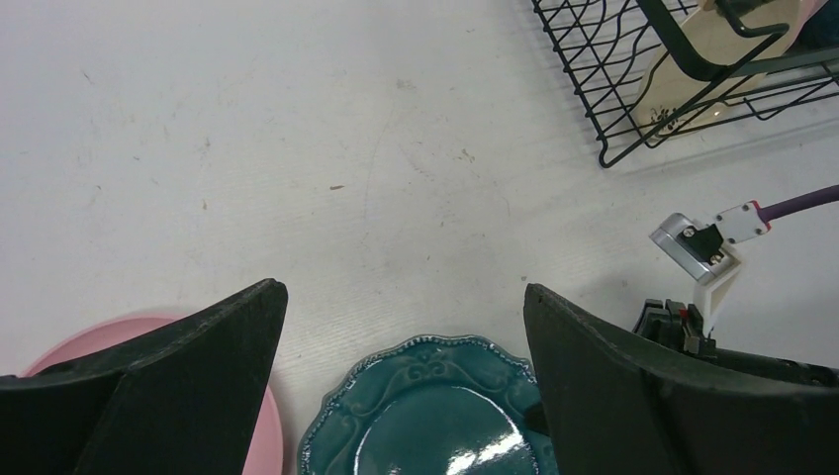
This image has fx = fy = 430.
Sideways move to line up with the teal scalloped plate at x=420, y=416, please.
Answer: right: 0.8 cm
how much further forward from the fingertips to the teal scalloped plate
Answer: about 2.3 cm
